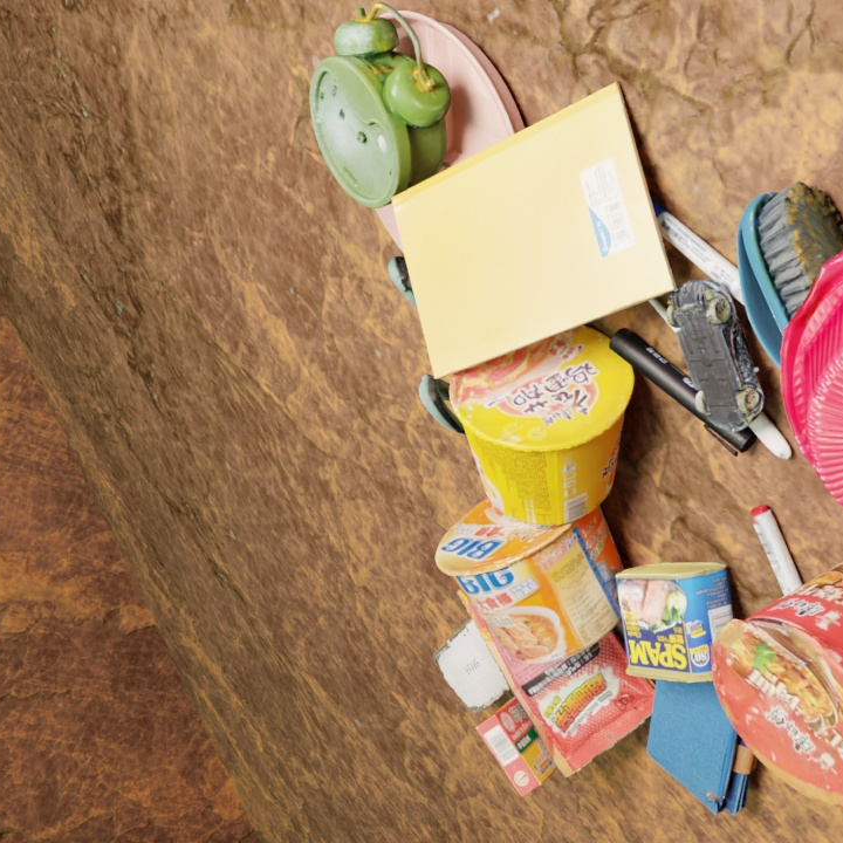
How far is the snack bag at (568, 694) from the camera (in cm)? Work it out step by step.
Edges: (485, 630), (572, 775)
Physical size ≈ 16.0 cm
Size in pixels = sqrt((572 - 485)^2 + (775 - 630)^2) = 169 px
Focal length ≈ 1070 px
Distance from the camera = focal length * physical size / size in pixels = 1070 * 16.0 / 169 = 101.3 cm
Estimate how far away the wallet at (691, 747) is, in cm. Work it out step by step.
Edges: (711, 682), (712, 813)
Physical size ≈ 11.2 cm
Size in pixels = sqrt((712 - 711)^2 + (813 - 682)^2) = 131 px
Distance from the camera = focal length * physical size / size in pixels = 1070 * 11.2 / 131 = 91.5 cm
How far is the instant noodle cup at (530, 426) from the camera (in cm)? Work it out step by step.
Edges: (468, 443), (635, 379)
Physical size ≈ 13.9 cm
Size in pixels = sqrt((635 - 468)^2 + (443 - 379)^2) = 179 px
Distance from the camera = focal length * physical size / size in pixels = 1070 * 13.9 / 179 = 83.1 cm
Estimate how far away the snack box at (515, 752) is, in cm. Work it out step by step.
Edges: (495, 712), (542, 783)
Physical size ≈ 8.4 cm
Size in pixels = sqrt((542 - 495)^2 + (783 - 712)^2) = 85 px
Distance from the camera = focal length * physical size / size in pixels = 1070 * 8.4 / 85 = 105.7 cm
